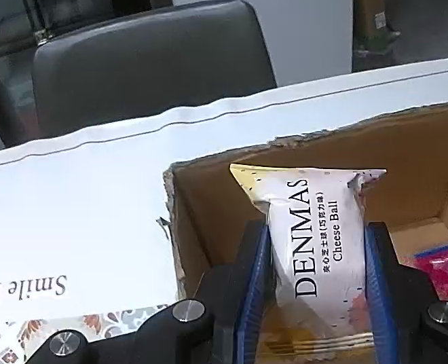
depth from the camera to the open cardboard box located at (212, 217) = 310 mm
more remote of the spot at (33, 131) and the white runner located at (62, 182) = the spot at (33, 131)
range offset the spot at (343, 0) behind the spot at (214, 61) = 666 mm
